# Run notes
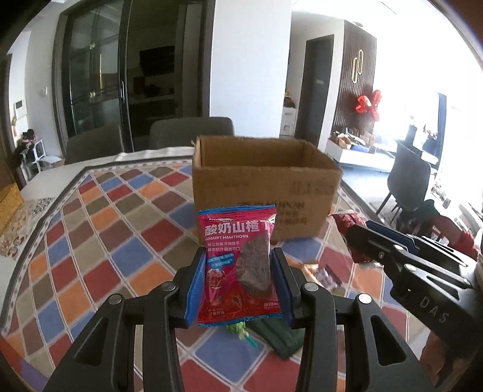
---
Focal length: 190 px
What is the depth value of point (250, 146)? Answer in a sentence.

It's roughly 14.0 in from the lens.

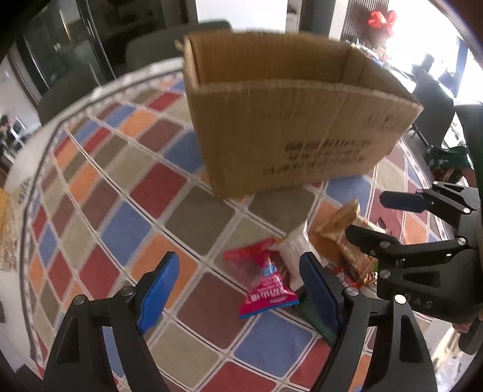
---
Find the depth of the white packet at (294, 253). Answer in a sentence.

The depth is 6.5 in.

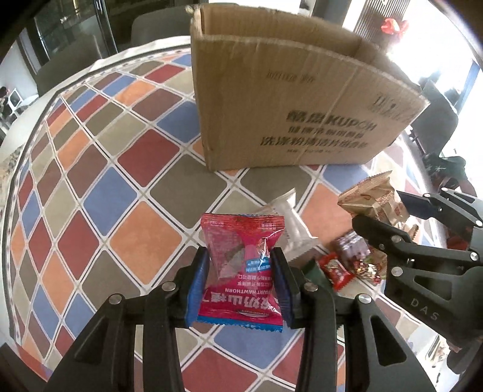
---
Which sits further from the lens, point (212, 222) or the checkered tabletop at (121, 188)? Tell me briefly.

The checkered tabletop at (121, 188), I'd say.

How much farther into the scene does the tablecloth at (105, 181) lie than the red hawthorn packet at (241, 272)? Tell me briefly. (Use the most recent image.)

3.9 in.

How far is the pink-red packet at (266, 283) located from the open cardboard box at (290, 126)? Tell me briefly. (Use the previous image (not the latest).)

Looks like 5.2 in.

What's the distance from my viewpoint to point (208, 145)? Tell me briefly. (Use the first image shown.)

Looks like 13.5 in.

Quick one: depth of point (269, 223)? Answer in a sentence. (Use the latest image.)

I'd estimate 4.5 in.

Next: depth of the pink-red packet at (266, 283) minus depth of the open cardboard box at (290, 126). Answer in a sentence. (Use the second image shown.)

That's about 1.4 in.

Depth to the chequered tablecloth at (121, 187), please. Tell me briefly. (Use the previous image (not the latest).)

9.3 in from the camera.

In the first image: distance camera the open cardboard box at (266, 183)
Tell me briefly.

Close to 9.7 in.

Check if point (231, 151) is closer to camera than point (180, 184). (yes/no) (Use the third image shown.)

yes

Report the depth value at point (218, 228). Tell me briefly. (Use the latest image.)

Approximately 4.5 in.

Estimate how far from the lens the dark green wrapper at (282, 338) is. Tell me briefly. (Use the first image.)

Approximately 7.4 in.

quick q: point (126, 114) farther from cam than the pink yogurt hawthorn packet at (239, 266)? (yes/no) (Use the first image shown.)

yes

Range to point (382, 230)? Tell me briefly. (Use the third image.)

Somewhere near 3.8 in.

